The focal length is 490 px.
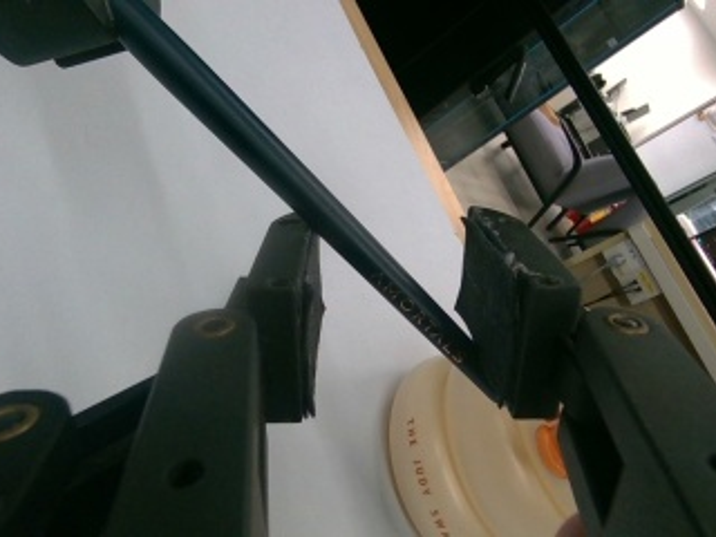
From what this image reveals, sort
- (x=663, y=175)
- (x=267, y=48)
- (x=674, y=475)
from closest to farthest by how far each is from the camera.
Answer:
(x=674, y=475) → (x=267, y=48) → (x=663, y=175)

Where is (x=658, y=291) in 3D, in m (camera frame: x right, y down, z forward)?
(0.822, 0.064, 1.307)

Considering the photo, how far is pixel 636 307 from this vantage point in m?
1.34

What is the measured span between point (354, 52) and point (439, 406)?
339mm

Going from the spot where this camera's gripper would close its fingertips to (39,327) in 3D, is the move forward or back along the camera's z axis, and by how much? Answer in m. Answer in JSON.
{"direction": "forward", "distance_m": 0.029}

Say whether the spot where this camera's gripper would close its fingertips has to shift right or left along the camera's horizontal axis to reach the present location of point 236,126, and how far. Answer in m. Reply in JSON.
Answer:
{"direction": "left", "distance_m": 0.032}

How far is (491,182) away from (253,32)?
9.905ft

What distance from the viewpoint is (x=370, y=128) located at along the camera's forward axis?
0.38 metres

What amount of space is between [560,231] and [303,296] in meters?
4.13

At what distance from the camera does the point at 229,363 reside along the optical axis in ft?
0.21

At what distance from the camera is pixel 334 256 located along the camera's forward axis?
0.870 feet

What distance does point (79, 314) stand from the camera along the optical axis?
15.2 centimetres

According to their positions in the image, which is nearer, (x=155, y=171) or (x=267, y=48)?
(x=155, y=171)

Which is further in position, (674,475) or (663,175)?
(663,175)

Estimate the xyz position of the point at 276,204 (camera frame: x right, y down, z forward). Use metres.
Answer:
(-0.042, -0.033, 0.250)

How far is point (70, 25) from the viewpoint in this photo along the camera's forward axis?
0.08 metres

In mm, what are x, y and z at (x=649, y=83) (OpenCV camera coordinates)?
(2652, -1678, 4341)

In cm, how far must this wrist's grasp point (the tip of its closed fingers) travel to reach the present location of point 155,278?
10.6

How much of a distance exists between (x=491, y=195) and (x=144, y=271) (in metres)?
3.00

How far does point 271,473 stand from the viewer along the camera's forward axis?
173mm

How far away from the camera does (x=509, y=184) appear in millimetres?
3486

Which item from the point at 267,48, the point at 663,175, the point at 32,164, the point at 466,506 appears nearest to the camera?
the point at 32,164

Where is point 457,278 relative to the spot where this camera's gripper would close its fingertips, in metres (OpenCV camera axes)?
(0.066, 0.001, 0.260)

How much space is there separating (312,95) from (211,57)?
0.08 metres

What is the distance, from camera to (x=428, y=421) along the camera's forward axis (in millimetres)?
206

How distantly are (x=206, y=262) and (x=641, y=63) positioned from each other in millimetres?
5283
